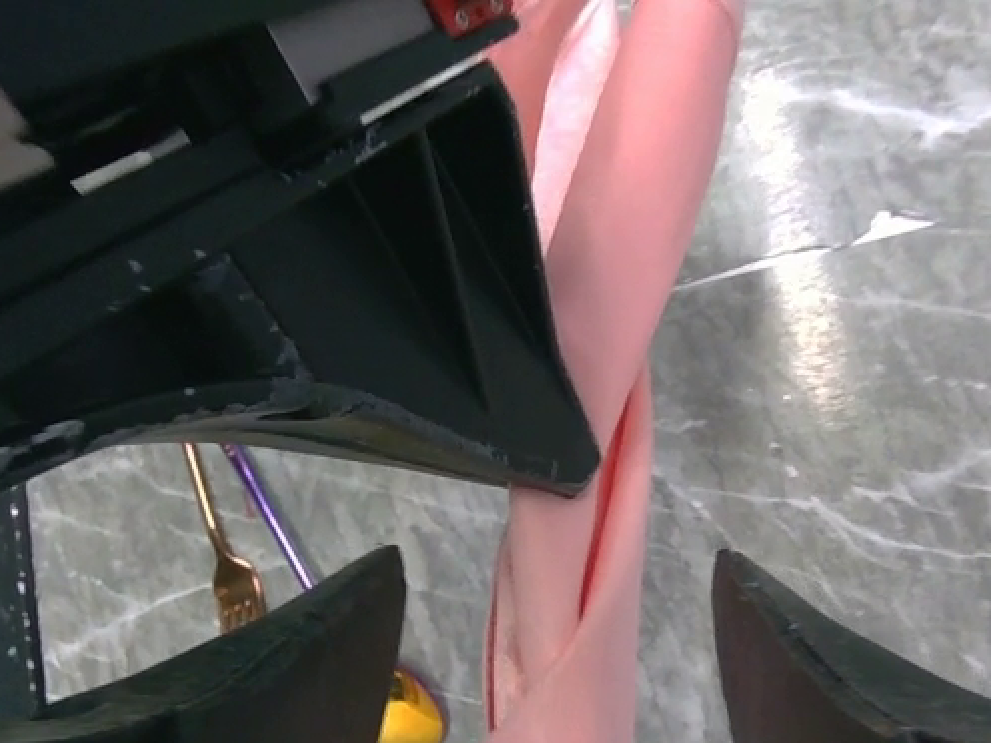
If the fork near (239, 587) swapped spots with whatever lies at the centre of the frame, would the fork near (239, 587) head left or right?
right

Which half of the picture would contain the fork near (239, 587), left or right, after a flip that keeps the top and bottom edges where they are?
right

